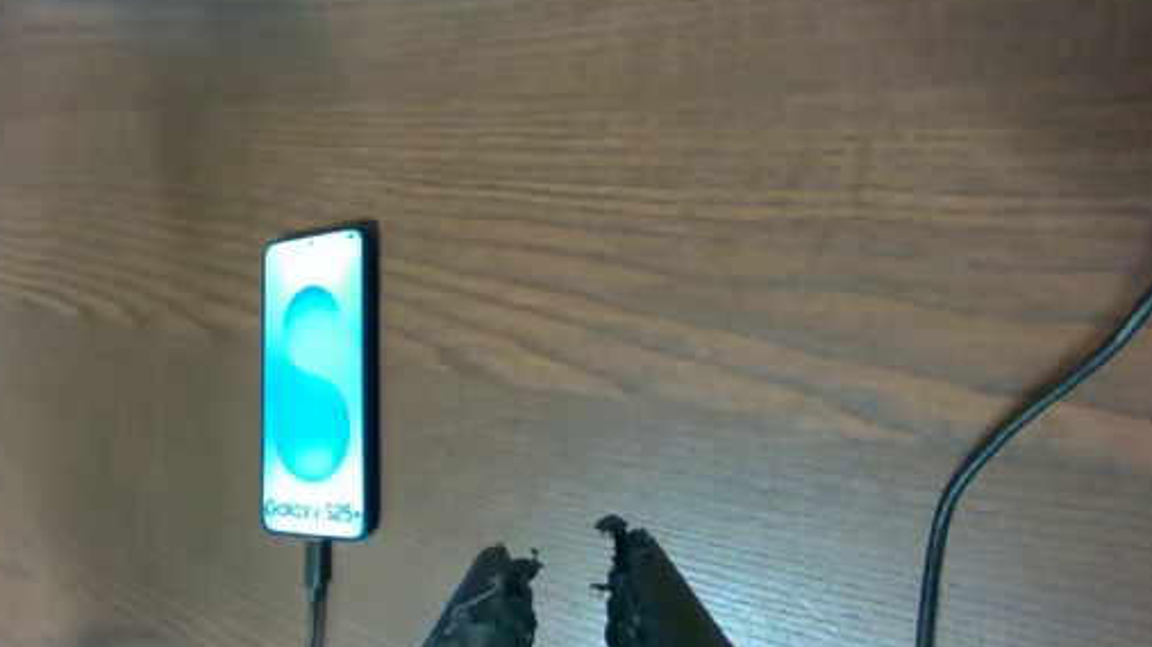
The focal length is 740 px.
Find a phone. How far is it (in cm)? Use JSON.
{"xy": [319, 262], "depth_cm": 38.9}
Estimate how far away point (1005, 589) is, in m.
0.241
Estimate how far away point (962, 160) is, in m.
0.258
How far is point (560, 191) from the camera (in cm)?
33.3
